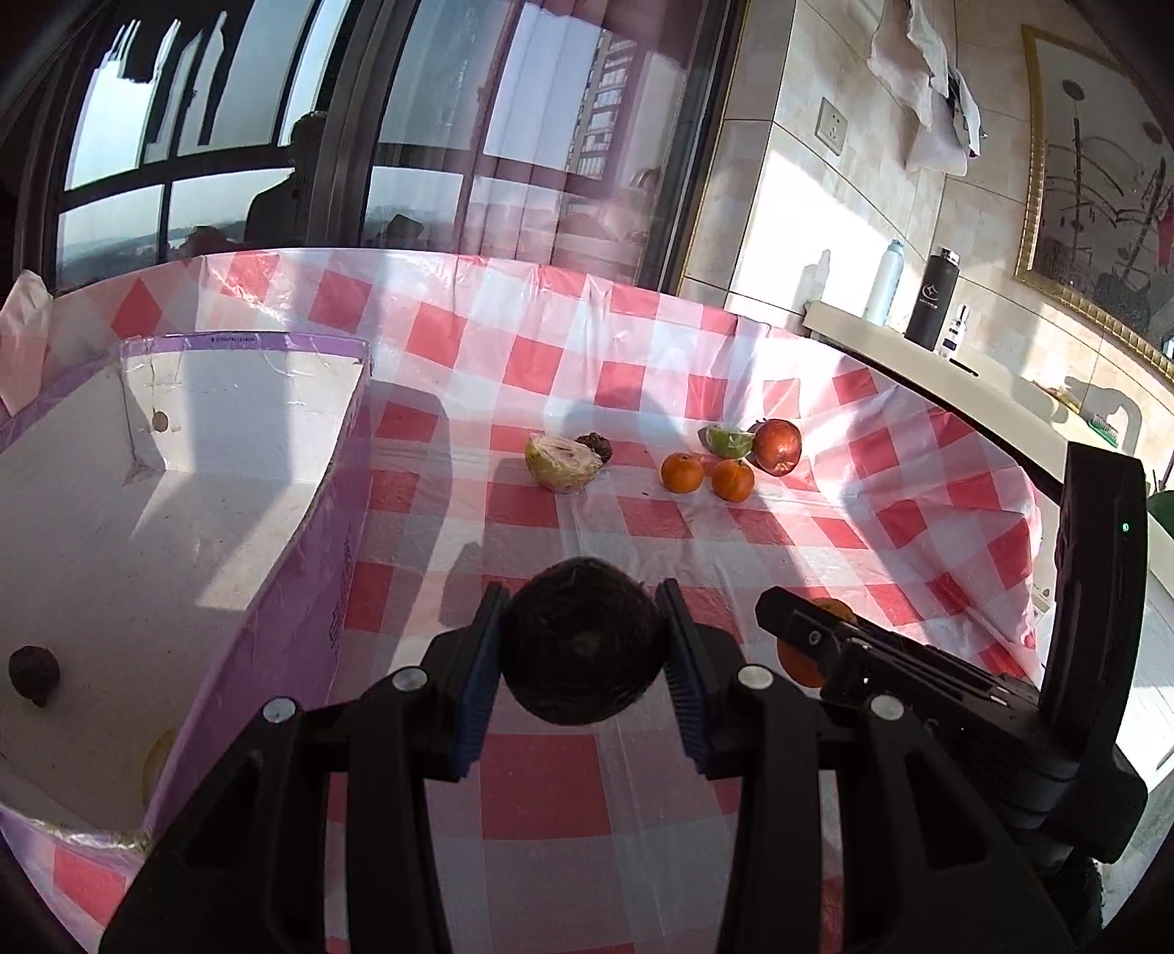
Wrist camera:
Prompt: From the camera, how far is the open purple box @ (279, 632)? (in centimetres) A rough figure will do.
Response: 11cm

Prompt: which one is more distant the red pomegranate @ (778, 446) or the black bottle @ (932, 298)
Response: the black bottle

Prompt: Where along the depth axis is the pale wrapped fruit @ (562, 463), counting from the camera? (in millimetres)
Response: 368mm

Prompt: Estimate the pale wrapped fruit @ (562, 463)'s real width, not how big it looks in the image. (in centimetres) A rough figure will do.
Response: 6cm

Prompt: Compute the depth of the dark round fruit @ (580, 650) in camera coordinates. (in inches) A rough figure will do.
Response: 4in

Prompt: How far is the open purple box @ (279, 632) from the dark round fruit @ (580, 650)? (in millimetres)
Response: 98mm

